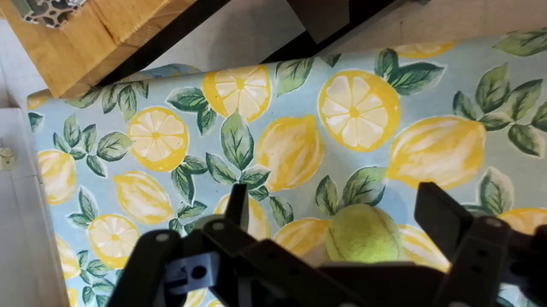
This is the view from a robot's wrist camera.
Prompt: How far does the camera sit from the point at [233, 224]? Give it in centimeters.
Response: ~11.5 cm.

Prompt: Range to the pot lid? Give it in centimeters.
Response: I don't see any pot lid in this image.

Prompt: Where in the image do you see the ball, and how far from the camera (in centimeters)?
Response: [363, 235], 25.4 cm

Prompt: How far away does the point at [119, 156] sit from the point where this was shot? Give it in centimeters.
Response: ~38.2 cm.

